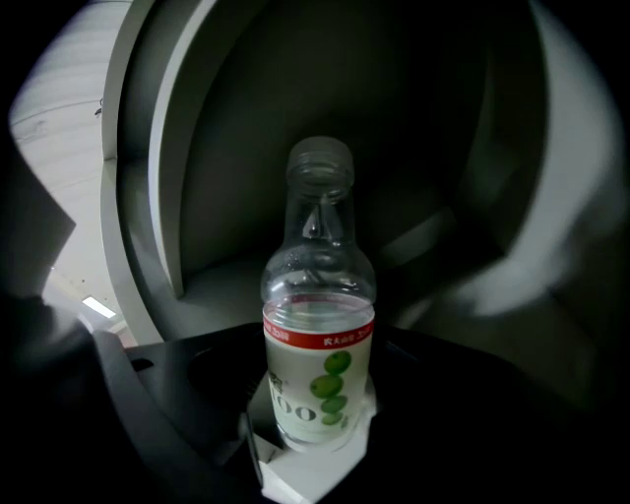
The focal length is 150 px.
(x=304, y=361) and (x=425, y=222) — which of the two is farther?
(x=425, y=222)

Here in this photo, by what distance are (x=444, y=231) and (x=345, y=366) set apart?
343 millimetres

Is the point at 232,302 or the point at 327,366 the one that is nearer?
the point at 327,366

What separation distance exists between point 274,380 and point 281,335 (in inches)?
1.30

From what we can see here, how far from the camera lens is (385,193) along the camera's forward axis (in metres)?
0.29

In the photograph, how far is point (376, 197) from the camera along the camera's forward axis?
0.30m

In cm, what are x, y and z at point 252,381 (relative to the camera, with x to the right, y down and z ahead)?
(-3.4, 6.7, 5.9)

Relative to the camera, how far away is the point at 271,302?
0.230 feet

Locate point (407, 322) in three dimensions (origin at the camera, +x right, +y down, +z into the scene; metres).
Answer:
(0.119, 0.093, 0.170)

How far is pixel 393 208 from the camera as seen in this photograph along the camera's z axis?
29.7cm

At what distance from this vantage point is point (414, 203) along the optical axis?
0.27m

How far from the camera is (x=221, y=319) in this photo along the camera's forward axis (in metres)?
0.12

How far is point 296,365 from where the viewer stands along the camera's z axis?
0.06 m

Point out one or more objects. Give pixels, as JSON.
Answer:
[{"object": "clear plastic bottle", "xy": [317, 336]}]

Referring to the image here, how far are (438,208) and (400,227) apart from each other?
9.3 cm

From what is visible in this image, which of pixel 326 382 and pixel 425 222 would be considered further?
pixel 425 222

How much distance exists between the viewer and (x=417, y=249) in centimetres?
29.8

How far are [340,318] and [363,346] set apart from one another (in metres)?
0.02
